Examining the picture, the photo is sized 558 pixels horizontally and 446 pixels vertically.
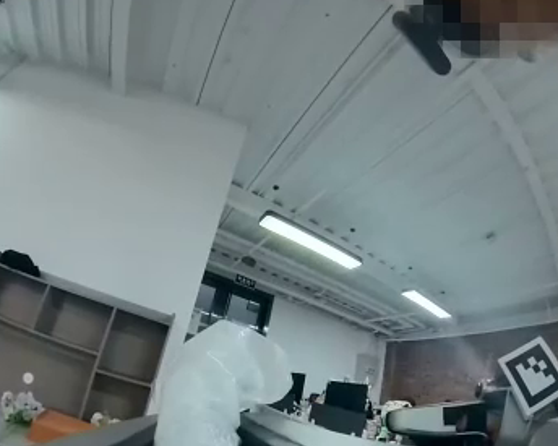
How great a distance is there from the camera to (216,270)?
382.8cm

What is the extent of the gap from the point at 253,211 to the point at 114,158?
1414 millimetres

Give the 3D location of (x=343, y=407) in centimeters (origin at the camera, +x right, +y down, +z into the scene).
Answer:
(75.4, 173.8, 201.2)

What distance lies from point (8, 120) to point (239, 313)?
3785 mm

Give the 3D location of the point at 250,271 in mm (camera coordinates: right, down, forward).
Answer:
(-421, 743, 3724)

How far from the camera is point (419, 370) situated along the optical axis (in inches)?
153.80

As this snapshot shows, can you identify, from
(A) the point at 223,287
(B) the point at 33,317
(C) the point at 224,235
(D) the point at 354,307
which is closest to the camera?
(B) the point at 33,317

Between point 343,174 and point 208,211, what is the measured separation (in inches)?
51.16

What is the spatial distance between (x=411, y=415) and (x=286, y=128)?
75.73 inches

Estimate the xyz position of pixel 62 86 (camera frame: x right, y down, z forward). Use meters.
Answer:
(-1.382, -1.091, 1.242)

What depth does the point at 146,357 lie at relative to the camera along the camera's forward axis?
0.836 meters

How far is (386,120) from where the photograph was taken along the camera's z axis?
1.756 metres

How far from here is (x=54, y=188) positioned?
0.931 meters

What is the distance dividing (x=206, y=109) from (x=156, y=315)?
1542mm

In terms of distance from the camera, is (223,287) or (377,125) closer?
(377,125)

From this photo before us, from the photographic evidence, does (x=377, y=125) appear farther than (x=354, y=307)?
No

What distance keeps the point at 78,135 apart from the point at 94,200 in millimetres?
498

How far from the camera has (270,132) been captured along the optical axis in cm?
193.9

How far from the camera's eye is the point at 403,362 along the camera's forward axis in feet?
14.005

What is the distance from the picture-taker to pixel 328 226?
277.7 cm

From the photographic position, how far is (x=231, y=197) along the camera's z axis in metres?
2.339

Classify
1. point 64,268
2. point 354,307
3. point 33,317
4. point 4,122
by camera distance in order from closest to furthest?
point 33,317, point 64,268, point 4,122, point 354,307
